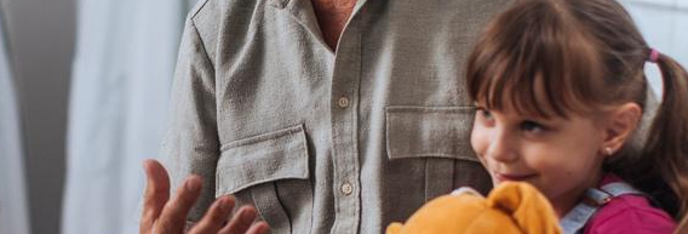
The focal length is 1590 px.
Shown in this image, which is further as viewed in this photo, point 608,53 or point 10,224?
point 10,224

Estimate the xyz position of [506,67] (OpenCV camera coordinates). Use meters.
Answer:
(0.14, -0.04, 1.39)

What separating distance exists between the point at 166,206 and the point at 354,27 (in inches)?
11.5

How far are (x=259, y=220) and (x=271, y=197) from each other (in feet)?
0.10

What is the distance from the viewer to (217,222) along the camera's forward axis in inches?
62.2

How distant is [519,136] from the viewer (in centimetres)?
141

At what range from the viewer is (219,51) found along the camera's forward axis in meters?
1.81

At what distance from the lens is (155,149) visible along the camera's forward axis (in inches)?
119

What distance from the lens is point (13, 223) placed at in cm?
320

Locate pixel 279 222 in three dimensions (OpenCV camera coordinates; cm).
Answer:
(-7, 12, 181)

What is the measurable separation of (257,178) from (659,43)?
3.05 ft

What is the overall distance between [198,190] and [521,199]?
0.39 meters

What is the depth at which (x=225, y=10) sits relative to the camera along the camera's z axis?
5.96 feet

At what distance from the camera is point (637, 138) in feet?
4.98

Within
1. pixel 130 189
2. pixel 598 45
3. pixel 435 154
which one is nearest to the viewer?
pixel 598 45

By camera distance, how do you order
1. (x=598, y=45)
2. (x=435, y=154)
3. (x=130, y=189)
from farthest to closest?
(x=130, y=189), (x=435, y=154), (x=598, y=45)

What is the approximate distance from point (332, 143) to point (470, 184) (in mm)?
158

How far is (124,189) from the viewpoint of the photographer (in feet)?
10.1

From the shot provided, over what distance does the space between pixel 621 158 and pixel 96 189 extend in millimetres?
1749

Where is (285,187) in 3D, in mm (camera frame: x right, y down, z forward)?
(-66, 79, 1787)

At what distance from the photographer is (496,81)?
1.39m

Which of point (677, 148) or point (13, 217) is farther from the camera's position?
point (13, 217)
